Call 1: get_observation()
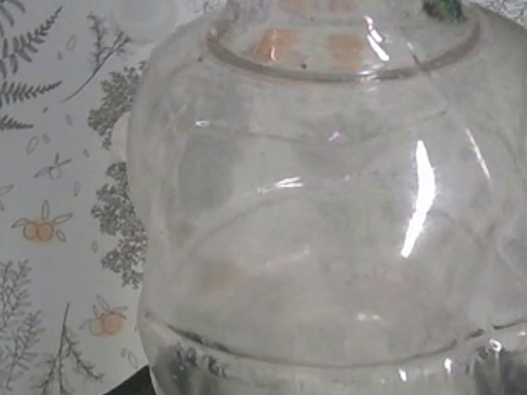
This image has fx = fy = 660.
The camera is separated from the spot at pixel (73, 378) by 13.2 inches.
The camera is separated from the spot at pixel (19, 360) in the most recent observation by 13.5 inches.
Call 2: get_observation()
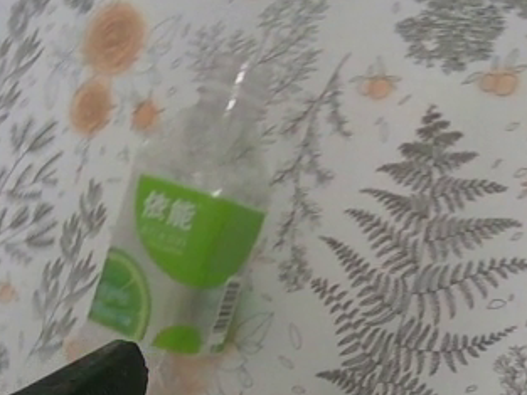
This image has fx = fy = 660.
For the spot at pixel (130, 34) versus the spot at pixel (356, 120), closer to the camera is the spot at pixel (356, 120).
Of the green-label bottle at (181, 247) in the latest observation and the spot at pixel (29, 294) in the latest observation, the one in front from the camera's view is the green-label bottle at (181, 247) in the latest observation.
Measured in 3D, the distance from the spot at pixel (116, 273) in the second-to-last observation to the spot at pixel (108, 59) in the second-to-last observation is 4.6 inches.
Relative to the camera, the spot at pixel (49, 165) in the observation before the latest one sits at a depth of 14.4 inches.
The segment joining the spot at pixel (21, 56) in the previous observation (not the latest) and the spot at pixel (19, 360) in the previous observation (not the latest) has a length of 6.5 inches.
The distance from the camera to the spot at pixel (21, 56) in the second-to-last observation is 15.2 inches.
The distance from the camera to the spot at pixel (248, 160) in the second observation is 13.8 inches.
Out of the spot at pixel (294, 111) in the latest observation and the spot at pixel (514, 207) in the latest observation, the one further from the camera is the spot at pixel (294, 111) in the latest observation.
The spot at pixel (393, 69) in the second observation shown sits 12.9 inches from the camera.
